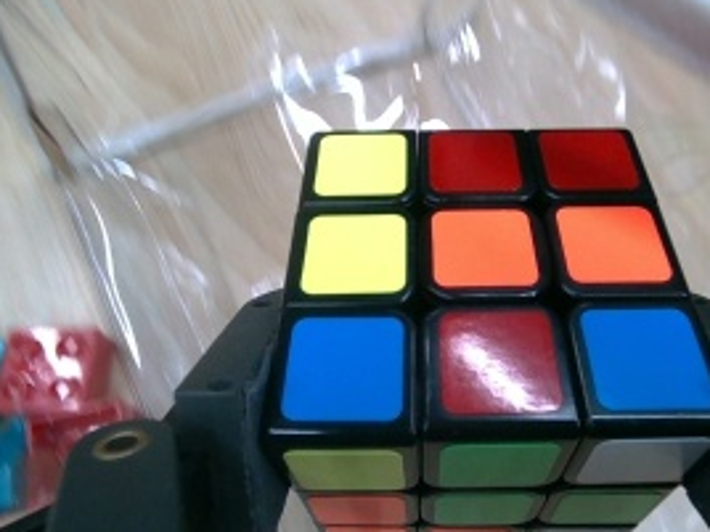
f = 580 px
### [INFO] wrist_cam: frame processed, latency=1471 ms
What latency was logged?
The logged latency was 1471 ms.

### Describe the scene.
A puzzle cube with a black frame and colored stickers is close to the camera, between dark gripper fingers. Behind it, clear crinkled plastic lies on a pale wood-look surface. Some blurry red and blue pieces are at the left edge.

### Please determine how far apart the cube seen at (486,324) and the spot at (43,485) are. [cm]
about 19.6 centimeters

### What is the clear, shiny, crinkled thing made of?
Transparent plastic, it seems.

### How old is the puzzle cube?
I can't tell the puzzle cube's age from the photo.

### Tell me the distance from the viewpoint to the spot at (168,361). [cm]
about 24.6 centimeters

### Estimate depth: the cube seen at (486,324). [cm]
about 7.6 centimeters

### Where along the depth axis is the bag seen at (194,136), counting from the camera in cm?
about 28.8 centimeters

